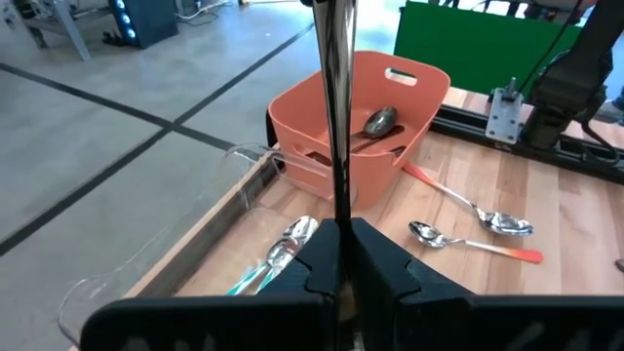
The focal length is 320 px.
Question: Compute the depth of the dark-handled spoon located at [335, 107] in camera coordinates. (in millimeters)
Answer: 99 mm

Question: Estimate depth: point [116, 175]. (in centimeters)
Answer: 166.7 cm

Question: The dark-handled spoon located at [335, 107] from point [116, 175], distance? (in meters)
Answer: 1.893 m

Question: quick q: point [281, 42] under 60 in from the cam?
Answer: no

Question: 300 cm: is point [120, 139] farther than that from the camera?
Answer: no

